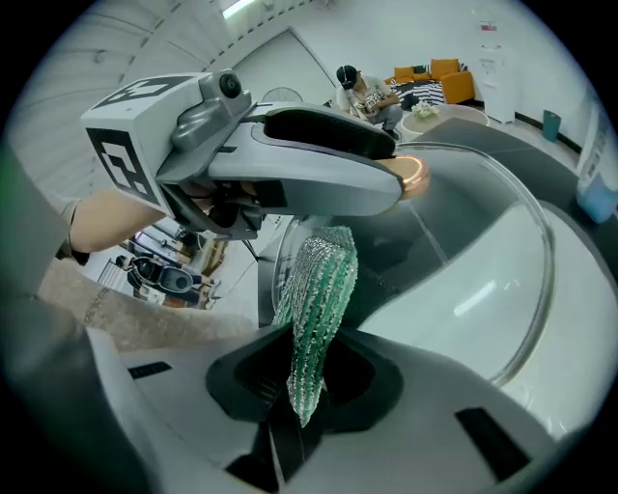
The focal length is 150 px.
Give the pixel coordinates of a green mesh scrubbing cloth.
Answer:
[322, 288]

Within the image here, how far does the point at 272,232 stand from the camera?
1.937 metres

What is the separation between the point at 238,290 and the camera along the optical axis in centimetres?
176.7

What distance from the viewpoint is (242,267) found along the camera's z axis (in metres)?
1.989

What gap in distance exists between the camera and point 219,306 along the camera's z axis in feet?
6.257

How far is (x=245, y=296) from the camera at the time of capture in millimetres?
1616

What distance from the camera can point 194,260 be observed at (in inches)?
138.59

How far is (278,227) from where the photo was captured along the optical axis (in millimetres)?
1912

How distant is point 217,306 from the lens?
1.955 metres
